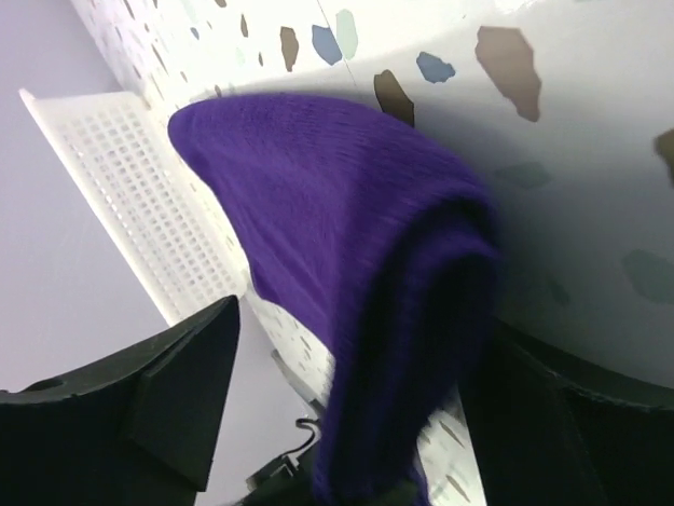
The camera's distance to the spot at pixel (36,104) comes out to 17.1 inches.
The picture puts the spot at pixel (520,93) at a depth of 3.3 inches.
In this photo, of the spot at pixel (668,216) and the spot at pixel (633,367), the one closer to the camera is the spot at pixel (668,216).
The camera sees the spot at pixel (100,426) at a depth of 2.6 inches.
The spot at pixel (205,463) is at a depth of 4.5 inches.
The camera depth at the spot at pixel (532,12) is 2.9 inches.
